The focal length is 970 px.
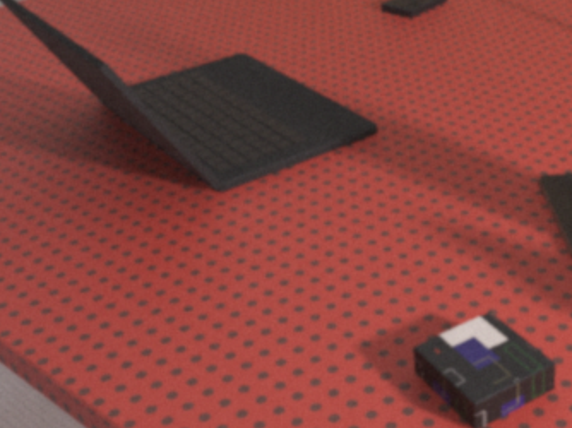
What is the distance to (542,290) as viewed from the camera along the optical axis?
32.75 inches

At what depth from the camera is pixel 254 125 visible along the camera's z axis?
44.62 inches

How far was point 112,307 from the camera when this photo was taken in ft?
2.88

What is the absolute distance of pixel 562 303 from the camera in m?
0.81

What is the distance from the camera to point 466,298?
0.83 metres

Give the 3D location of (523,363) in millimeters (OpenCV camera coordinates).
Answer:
(174, 111, 716)

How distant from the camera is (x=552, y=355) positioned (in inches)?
29.90

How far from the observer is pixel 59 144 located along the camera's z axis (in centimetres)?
116.5

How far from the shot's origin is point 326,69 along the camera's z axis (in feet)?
4.25

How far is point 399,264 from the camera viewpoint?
887 mm
